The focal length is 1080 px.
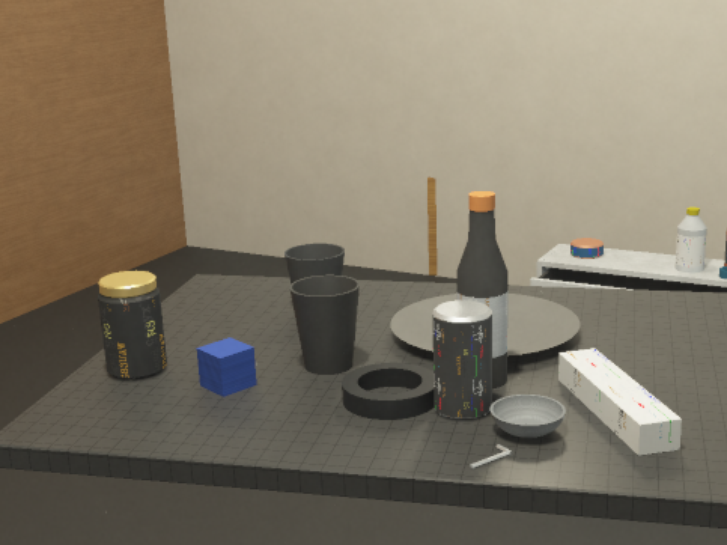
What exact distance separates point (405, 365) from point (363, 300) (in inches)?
12.86

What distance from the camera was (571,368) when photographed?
1.257 meters

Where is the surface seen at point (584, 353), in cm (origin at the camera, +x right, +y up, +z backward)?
(26.4, -9.6, -128.5)

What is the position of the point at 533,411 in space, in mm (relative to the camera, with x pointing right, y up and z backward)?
(189, -155, -1196)

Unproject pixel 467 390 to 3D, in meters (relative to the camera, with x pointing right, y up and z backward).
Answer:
(0.114, -0.130, -1.187)

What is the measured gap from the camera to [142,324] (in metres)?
1.330

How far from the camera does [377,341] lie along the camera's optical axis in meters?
1.451

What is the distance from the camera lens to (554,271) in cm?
284.2

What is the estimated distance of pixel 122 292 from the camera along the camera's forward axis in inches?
51.77

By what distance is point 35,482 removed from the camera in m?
2.681

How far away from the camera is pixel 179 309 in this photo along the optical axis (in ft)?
5.280

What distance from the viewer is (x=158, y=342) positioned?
135.5 cm

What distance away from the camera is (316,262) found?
59.99 inches

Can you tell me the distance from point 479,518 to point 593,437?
4.387 feet

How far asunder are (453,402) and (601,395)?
0.161 meters

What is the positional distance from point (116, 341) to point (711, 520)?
72.4cm

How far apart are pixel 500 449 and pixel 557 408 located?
0.093m
